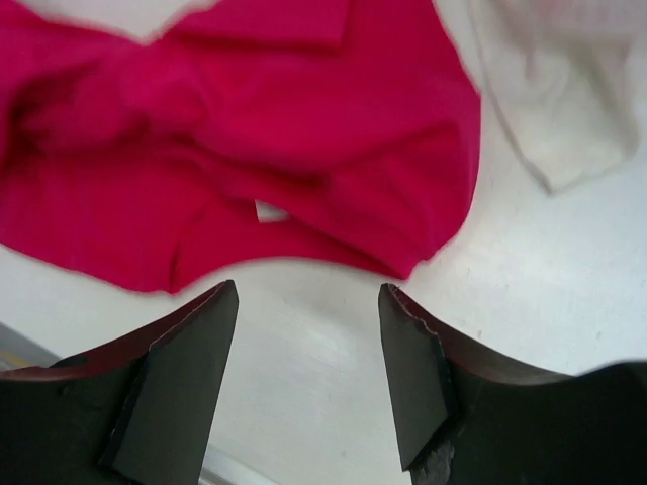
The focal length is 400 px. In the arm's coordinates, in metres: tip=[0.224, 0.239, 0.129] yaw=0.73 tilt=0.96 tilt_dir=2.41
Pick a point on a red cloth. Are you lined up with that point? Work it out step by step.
Red cloth: at (331, 111)
Going straight down, the gripper lands at: (339, 284)
Error right in the image ≈ -0.003 m
Error up in the image ≈ 0.105 m
Image right, in the arm's axes = (cos(yaw), sin(yaw)) = (cos(0.73), sin(0.73)) = (0.745, 0.667)
Image up, in the arm's axes = (-sin(yaw), cos(yaw)) = (-0.667, 0.745)
Move = error right · image right + error up · image up = -0.003 · (0.745, 0.667) + 0.105 · (-0.667, 0.745) = (-0.072, 0.076) m
New position = tip + move = (0.224, 0.239) + (-0.072, 0.076) = (0.152, 0.315) m
Length of the move = √((-0.072)² + 0.076²) = 0.105 m
Lined up (within 0.02 m)? 0.105 ≥ 0.02, so no
